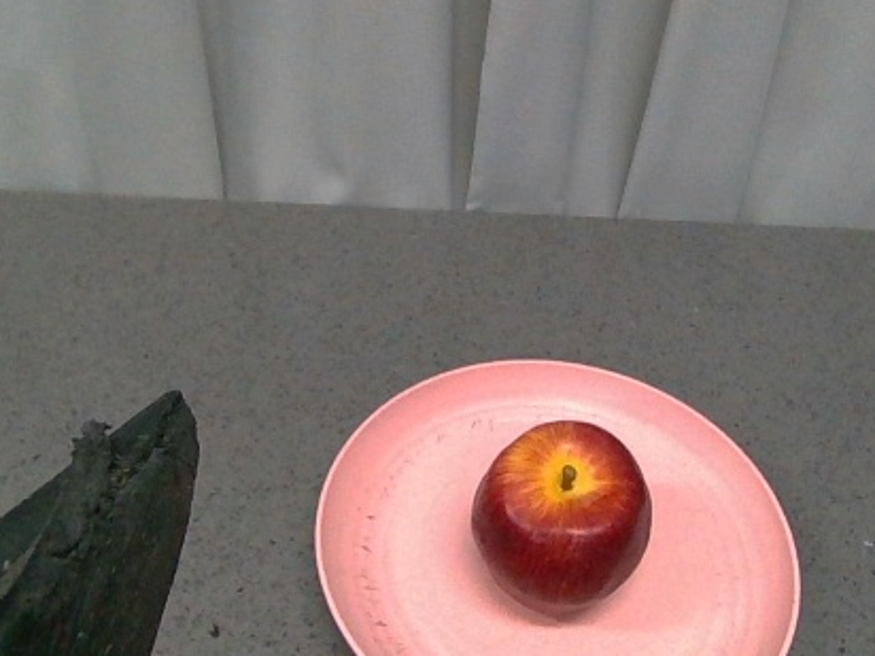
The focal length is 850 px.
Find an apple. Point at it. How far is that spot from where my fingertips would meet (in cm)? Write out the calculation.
Where the fingertips would meet: pixel (546, 420), depth ≈ 10.2 cm
Apple: pixel (563, 519), depth ≈ 35.2 cm
Forward = object depth - fingertip depth = 35.2 - 10.2 = 25.0 cm
Right of the fingertips ≈ 3.3 cm
Down from the fingertips ≈ 8.7 cm
Straight-line distance = sqrt(forward^2 + right^2 + down^2) = sqrt(25.0^2 + 3.3^2 + 8.7^2) = 26.7 cm
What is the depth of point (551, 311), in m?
0.595
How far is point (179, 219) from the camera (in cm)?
66.7
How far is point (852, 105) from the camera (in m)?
0.651
